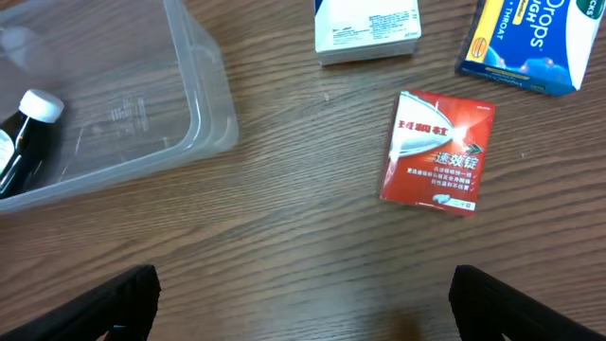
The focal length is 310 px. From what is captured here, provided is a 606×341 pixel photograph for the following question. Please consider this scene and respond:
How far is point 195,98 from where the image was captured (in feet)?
0.662

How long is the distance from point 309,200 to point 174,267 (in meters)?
0.151

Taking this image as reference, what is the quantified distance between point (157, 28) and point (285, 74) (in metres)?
0.142

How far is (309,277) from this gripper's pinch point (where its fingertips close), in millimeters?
197

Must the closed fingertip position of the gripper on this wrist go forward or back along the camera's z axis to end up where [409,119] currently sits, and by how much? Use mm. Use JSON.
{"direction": "forward", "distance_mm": 143}

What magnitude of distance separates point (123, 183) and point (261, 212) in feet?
0.491

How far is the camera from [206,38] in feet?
0.913

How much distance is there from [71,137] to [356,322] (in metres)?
0.343

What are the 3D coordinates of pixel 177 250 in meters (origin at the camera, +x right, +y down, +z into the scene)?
(-0.121, 0.080, 0.303)

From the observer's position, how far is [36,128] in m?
0.303

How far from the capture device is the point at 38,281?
13.01 inches

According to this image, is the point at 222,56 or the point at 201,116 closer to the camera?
the point at 201,116

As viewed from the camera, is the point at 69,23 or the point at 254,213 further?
the point at 69,23

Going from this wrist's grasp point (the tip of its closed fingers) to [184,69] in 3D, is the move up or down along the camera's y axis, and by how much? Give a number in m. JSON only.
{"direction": "up", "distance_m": 0.100}

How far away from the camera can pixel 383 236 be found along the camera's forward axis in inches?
10.63

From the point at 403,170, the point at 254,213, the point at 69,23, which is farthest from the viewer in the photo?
the point at 69,23

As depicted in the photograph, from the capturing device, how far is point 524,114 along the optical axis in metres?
0.251

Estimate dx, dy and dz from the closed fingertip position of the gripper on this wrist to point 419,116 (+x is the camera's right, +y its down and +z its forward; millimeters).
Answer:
(92, -76, 142)

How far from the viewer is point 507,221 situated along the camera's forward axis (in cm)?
25.3

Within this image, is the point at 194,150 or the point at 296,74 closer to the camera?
the point at 194,150

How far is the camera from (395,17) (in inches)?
9.20

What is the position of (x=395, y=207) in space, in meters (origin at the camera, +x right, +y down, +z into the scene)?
(0.083, 0.034, 0.268)

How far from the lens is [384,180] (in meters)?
0.243

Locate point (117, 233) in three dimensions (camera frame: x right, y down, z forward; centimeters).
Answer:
(-18.8, 6.6, 31.4)

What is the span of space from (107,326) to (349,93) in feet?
0.802

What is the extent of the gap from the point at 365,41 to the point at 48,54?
0.335 m

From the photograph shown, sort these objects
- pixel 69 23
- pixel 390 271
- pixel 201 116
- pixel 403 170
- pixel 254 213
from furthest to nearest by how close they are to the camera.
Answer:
pixel 69 23 → pixel 254 213 → pixel 390 271 → pixel 403 170 → pixel 201 116
